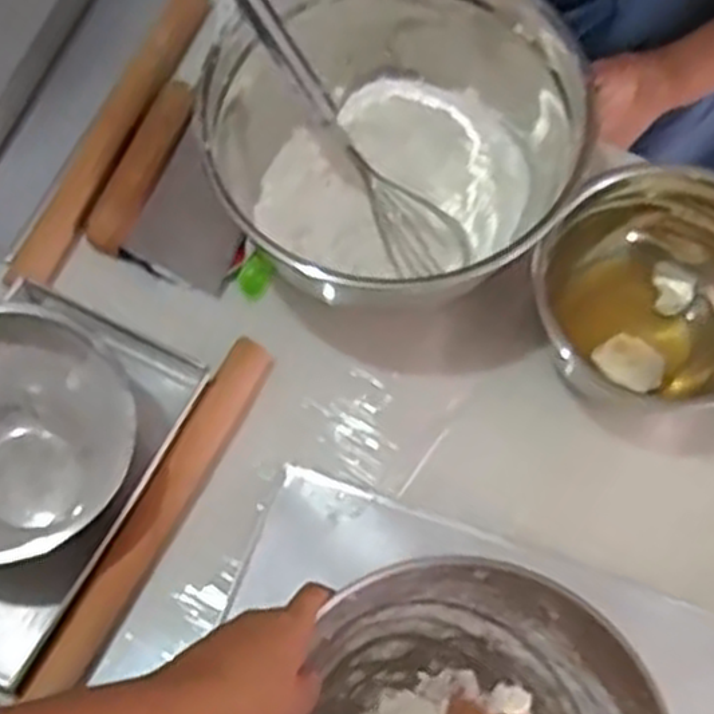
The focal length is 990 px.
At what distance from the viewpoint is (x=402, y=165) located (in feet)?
2.60

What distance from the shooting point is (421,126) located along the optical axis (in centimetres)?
78.8

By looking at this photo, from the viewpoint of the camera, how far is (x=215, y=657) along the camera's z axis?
1.649ft

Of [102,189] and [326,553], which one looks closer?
[326,553]

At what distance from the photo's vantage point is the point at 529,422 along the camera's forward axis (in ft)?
2.48

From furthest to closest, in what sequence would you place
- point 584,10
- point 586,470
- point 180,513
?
point 584,10
point 586,470
point 180,513

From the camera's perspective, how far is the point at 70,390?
692 mm

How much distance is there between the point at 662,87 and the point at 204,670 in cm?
60.5

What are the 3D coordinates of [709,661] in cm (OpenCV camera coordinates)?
(23.2, 20.1, 64.7)

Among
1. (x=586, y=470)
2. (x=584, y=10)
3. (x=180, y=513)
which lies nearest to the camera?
(x=180, y=513)

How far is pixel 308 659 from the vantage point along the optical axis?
58.2 centimetres

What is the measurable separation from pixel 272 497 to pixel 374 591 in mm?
148

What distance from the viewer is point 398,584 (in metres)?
0.59

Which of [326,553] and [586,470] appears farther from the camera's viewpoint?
[586,470]

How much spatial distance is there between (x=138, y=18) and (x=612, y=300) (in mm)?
471

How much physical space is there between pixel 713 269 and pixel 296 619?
0.37 metres

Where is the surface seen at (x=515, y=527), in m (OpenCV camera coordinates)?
(0.118, 0.129, 0.741)

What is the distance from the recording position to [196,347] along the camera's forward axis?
71.2cm

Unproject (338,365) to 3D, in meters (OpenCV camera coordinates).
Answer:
(-0.015, 0.008, 0.773)

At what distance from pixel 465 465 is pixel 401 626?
0.17m

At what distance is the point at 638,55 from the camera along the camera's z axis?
83.9cm

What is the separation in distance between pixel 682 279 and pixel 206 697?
0.48 meters
